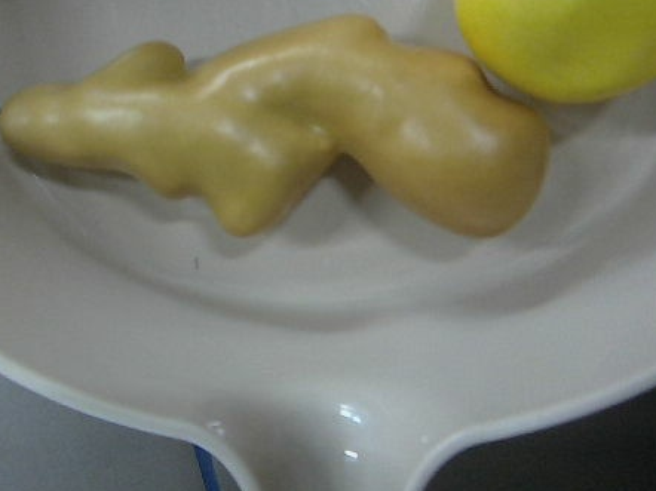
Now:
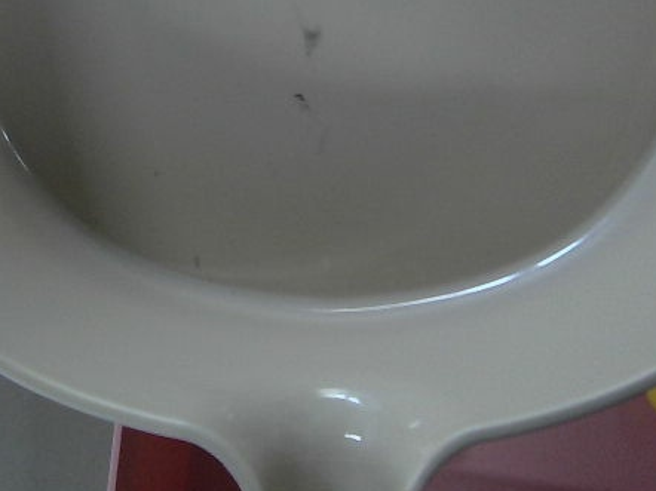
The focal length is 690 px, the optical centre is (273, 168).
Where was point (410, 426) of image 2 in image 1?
moved
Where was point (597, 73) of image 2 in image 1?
out of view
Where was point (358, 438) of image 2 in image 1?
moved
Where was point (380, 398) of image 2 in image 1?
moved
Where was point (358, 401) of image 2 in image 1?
moved
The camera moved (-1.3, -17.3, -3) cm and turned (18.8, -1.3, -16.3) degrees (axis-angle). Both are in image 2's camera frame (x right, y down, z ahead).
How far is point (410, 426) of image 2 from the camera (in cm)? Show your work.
Match in image 1: it moved, so can't triangulate
Depth by eye ≈ 13.8 cm
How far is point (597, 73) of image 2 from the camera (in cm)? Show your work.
Match in image 1: out of view, so can't triangulate
Depth by eye ≈ 17.2 cm
